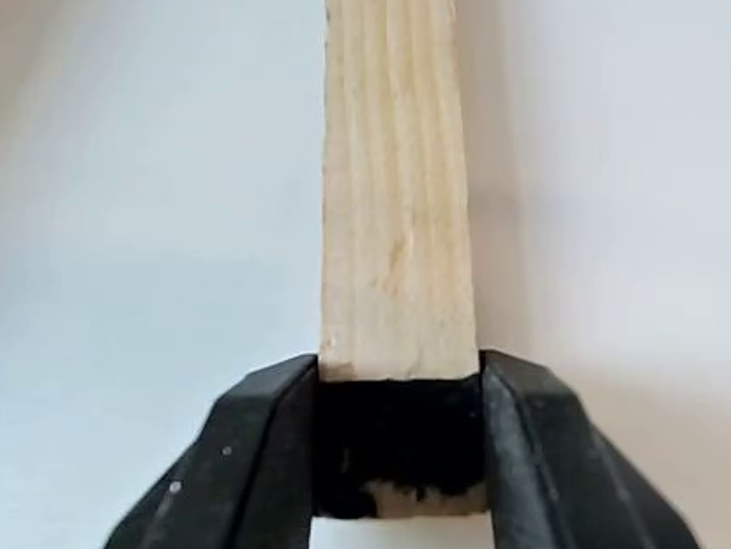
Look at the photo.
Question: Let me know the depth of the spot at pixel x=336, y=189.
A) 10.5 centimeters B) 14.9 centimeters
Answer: A

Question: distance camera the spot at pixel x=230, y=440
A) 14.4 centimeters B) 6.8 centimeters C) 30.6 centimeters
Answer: B

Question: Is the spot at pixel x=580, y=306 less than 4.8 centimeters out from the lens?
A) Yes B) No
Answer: B

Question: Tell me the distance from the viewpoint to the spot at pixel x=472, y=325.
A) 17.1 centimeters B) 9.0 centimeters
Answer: B

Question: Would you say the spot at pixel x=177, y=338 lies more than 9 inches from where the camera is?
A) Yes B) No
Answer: B

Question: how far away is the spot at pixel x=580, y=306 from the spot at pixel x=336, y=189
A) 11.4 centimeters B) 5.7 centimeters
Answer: B

